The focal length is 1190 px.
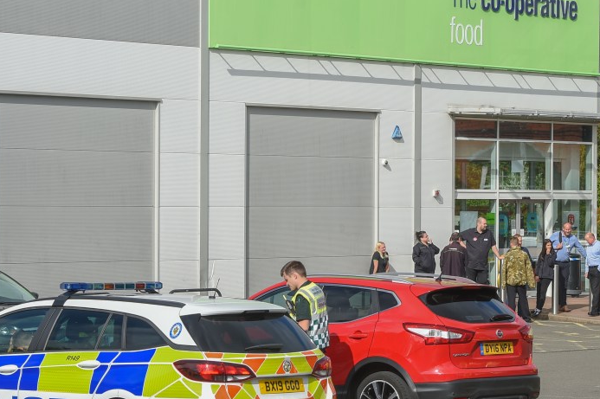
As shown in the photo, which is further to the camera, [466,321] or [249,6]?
[249,6]

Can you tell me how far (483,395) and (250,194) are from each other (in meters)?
14.8

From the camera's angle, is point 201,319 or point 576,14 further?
point 576,14

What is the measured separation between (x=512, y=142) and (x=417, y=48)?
11.9 ft

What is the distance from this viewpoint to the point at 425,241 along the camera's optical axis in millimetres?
25380

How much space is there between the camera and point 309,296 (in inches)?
431

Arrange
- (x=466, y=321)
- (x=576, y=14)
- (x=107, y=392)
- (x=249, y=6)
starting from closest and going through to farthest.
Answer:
(x=107, y=392) < (x=466, y=321) < (x=249, y=6) < (x=576, y=14)

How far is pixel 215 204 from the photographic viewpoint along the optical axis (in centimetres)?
2464

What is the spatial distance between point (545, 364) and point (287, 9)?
10.7 meters

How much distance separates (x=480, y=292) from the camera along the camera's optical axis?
37.8 ft

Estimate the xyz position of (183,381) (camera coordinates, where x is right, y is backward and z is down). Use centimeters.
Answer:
(-85, -869, 133)

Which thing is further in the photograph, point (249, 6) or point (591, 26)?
point (591, 26)

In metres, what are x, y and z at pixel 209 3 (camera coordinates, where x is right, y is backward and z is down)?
(-1.86, -24.67, -4.04)

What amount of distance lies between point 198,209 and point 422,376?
14122 millimetres

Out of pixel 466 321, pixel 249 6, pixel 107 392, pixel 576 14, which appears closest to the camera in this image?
pixel 107 392

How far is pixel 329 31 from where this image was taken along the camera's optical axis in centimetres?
2618

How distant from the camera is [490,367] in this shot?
10990mm

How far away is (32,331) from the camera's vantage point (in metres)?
9.66

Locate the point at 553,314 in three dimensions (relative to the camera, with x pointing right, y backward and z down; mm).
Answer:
(5454, -25653, 2476)

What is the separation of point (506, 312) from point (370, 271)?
15379 mm

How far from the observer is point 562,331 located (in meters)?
23.1

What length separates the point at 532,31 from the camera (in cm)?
2940

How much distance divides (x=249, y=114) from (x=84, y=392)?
16.6 m
